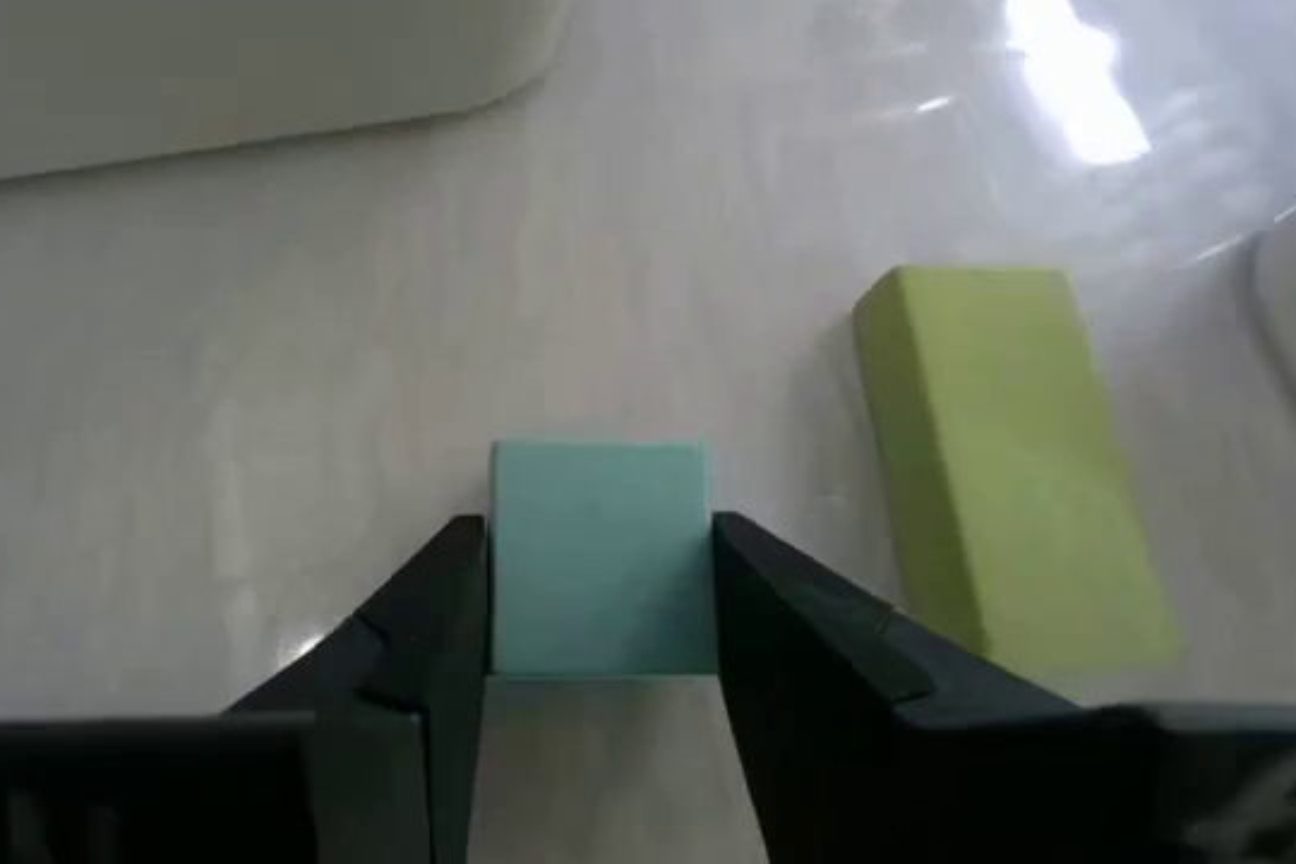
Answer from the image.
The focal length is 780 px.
**Question:** Does the yellow-green block at pixel (x=1009, y=457) measure less than 0.05 m from side to side?
**Answer:** yes

**Question:** How far from the yellow-green block at pixel (x=1009, y=457) is the small teal block at pixel (x=596, y=589)? Use meters.
**Answer:** 0.067 m

**Question:** What is the longest measurement of the yellow-green block at pixel (x=1009, y=457)? Use meters.
**Answer:** 0.063 m

